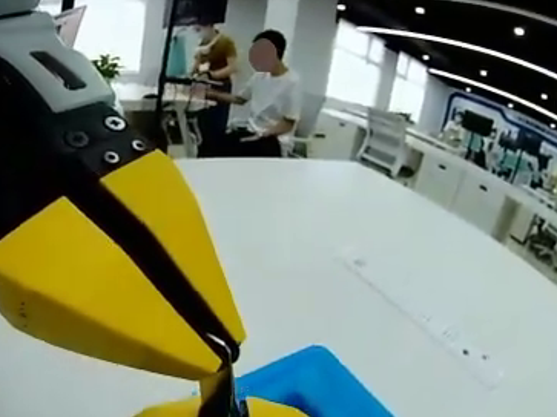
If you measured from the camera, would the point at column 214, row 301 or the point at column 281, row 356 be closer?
point at column 214, row 301

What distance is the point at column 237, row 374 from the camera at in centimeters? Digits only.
23.7

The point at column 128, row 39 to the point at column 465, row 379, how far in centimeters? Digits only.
422.5

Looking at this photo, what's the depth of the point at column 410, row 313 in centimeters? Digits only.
37.0

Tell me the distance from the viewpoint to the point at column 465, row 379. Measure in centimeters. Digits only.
27.7

